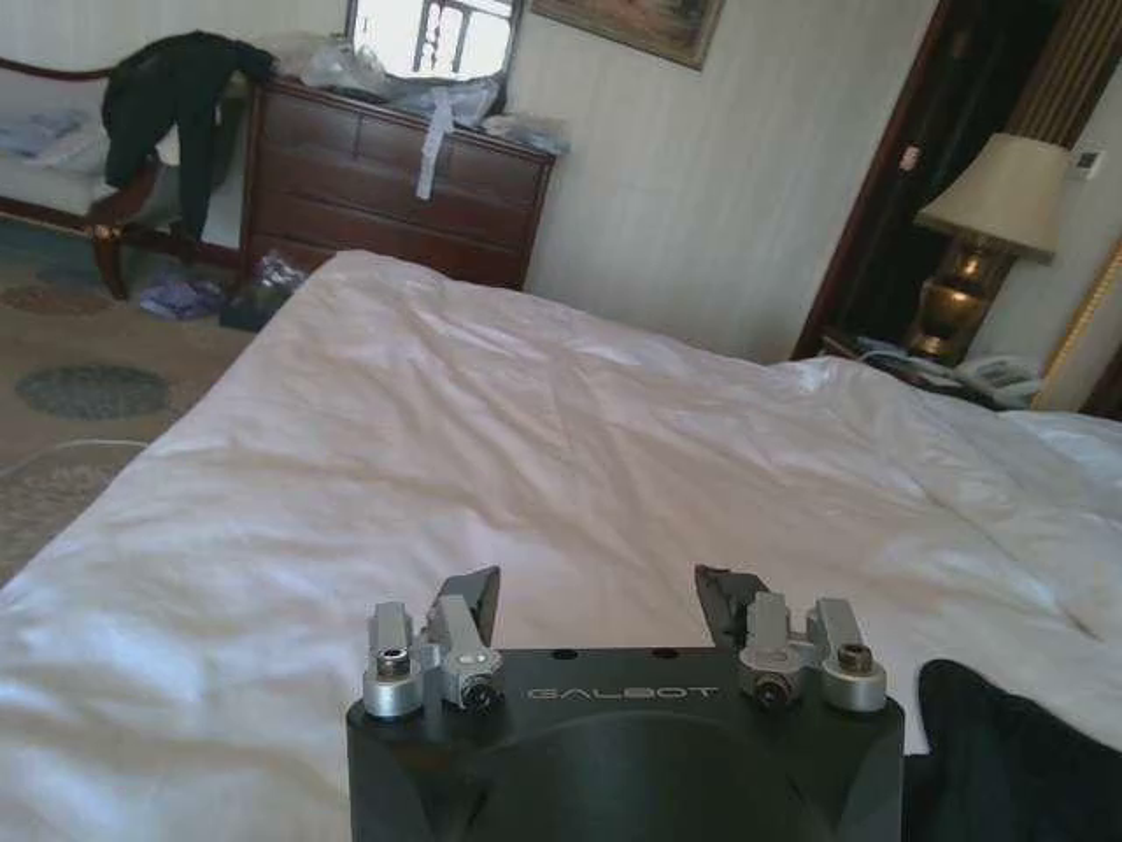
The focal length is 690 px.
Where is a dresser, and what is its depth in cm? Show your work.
Position in the image: (333, 167)
Endpoints: (248, 175), (542, 200)
Size in the image = √((542 - 248)² + (200 - 175)²) = 295 px
True size ≈ 115.0 cm
Distance = focal length × true size / size in the image = 690 × 115.0 / 295 = 269.0 cm
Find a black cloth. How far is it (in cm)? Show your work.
Position in the image: (169, 86)
Endpoints: (107, 91), (213, 137)
Size in the image = √((213 - 107)² + (137 - 91)²) = 116 px
True size ≈ 39.1 cm
Distance = focal length × true size / size in the image = 690 × 39.1 / 116 = 232.6 cm
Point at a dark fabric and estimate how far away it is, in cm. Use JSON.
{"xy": [1007, 772], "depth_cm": 32.9}
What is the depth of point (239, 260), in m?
2.824
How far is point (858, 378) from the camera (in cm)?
154.0
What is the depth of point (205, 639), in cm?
44.5
